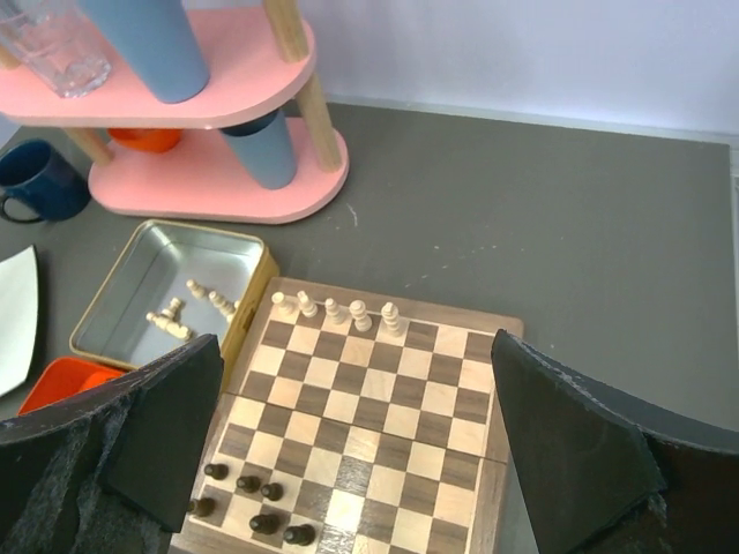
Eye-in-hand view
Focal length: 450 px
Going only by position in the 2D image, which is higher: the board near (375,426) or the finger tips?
The finger tips
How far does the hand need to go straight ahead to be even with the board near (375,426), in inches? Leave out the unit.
4
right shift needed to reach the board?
Yes
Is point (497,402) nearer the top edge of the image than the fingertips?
No
